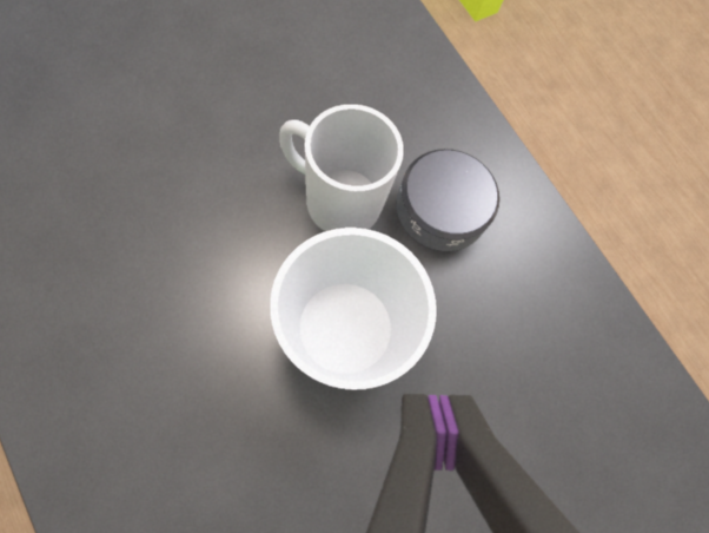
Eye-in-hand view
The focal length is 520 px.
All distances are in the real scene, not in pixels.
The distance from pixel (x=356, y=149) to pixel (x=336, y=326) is 148mm.
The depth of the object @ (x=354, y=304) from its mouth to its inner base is 70mm.
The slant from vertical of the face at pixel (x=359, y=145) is 2 deg.
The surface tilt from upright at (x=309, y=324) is 90 deg.
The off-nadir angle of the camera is 20 deg.
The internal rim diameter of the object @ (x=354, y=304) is 104mm.
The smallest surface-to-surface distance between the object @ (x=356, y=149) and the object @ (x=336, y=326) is 22mm.
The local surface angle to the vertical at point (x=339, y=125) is 1 deg.
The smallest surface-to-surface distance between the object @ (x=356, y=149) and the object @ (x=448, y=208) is 11mm.
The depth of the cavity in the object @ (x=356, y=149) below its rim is 84mm.
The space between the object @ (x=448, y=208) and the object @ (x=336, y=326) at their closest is 49mm.
